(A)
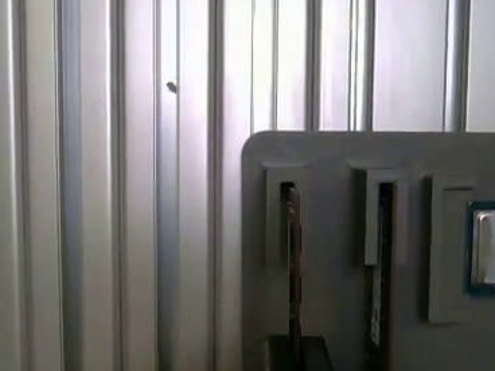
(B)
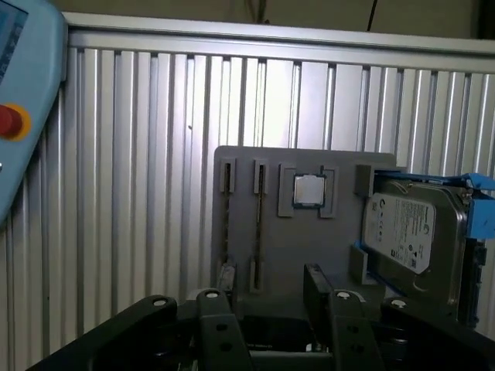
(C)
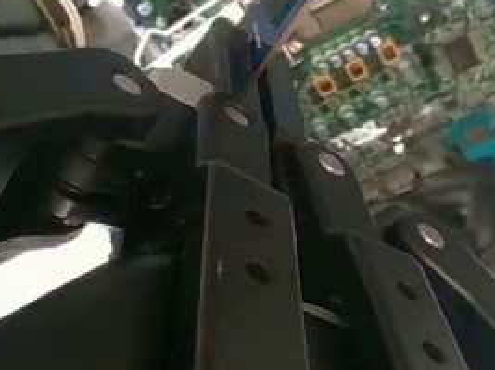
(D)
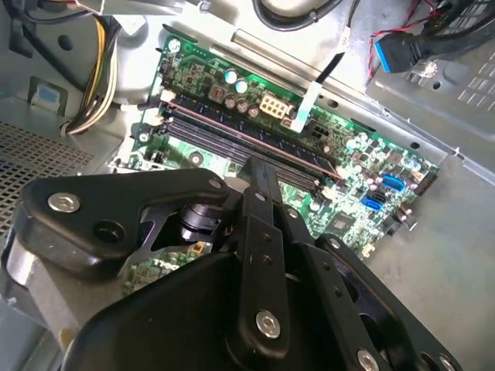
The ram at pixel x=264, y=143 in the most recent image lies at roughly 215 millimeters from the camera.
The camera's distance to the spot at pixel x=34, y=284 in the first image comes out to 221 millimeters.
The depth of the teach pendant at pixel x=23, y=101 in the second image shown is 301 millimeters.
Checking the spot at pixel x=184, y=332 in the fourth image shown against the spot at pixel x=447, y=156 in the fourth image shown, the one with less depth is the spot at pixel x=184, y=332 in the fourth image shown.
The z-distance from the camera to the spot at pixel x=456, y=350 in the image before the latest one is 88 millimeters.
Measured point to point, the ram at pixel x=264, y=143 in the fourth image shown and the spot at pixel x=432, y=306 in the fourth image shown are 177 millimeters apart.
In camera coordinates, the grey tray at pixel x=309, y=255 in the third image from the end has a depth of 350 millimeters.
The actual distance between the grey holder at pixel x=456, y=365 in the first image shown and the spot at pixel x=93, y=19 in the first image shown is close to 205 millimeters.
